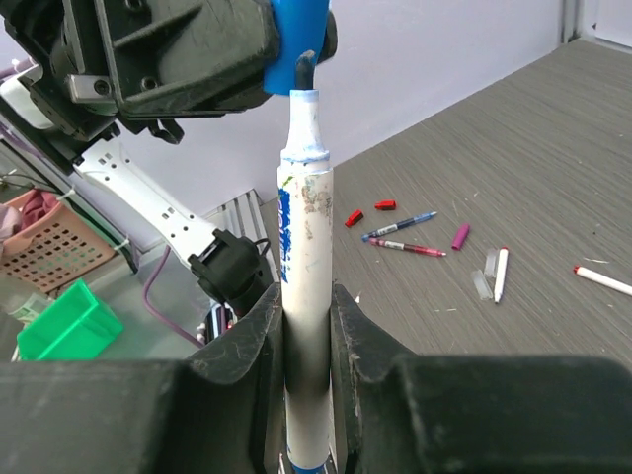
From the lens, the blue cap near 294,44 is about 4.2 inches away.
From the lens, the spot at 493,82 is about 32.2 inches away.
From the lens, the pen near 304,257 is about 4.1 inches away.
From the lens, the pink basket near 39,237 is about 31.2 inches away.
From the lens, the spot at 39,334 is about 27.5 inches away.
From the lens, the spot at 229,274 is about 19.7 inches away.
